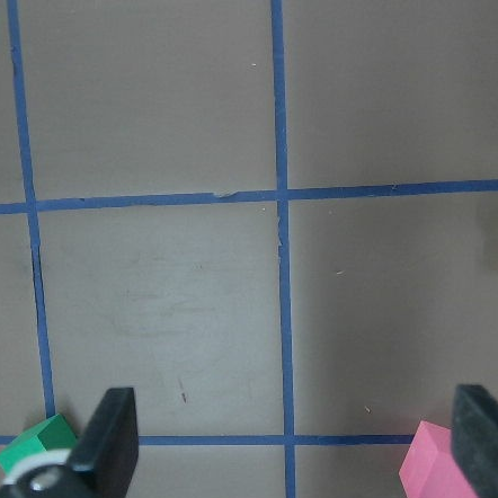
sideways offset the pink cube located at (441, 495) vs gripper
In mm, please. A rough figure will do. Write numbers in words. One hundred forty millimetres right.
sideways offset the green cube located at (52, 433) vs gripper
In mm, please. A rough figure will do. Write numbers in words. Two hundred fifteen millimetres left.
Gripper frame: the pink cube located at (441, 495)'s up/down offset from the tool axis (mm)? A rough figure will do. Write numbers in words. Two hundred nine millimetres down.
